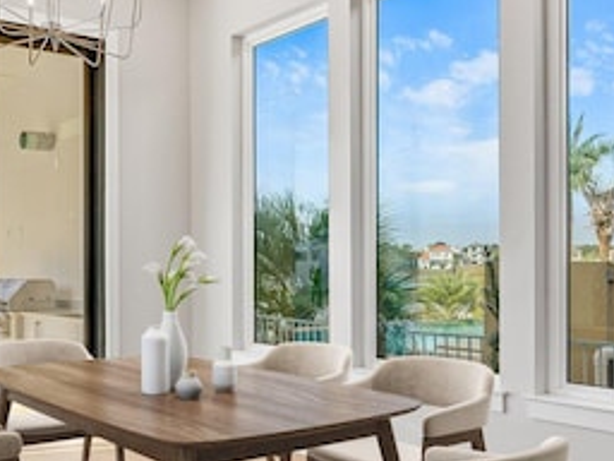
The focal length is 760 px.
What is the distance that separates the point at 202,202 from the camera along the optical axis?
5308mm

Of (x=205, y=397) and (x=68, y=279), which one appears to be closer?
(x=205, y=397)

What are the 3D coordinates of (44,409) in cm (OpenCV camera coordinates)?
(-77, 52, 211)

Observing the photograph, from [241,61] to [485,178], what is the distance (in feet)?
6.88

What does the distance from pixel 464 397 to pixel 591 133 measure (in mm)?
1321

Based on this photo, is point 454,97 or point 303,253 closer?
point 454,97

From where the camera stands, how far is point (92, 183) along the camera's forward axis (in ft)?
16.4

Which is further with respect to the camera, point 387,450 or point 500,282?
point 500,282

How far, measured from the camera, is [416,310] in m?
4.06

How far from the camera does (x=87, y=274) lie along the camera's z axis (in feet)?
16.3

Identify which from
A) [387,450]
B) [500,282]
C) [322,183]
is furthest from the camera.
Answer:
[322,183]

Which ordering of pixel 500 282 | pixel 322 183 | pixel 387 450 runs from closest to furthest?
pixel 387 450 → pixel 500 282 → pixel 322 183

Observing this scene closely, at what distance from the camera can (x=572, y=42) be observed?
3472 mm

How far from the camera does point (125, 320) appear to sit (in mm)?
4909

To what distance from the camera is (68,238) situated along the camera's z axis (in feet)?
16.1

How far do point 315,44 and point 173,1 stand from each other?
48.4 inches

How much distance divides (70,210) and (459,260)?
8.40 ft

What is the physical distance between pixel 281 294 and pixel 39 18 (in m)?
2.34

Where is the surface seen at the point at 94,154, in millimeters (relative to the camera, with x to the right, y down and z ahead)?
(-1438, -507, 4984)

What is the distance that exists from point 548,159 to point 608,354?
850mm

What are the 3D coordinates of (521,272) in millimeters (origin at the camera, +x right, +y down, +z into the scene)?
(905, 188, 3442)

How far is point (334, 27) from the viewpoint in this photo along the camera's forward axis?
4388 mm

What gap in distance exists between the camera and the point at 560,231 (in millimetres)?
3440
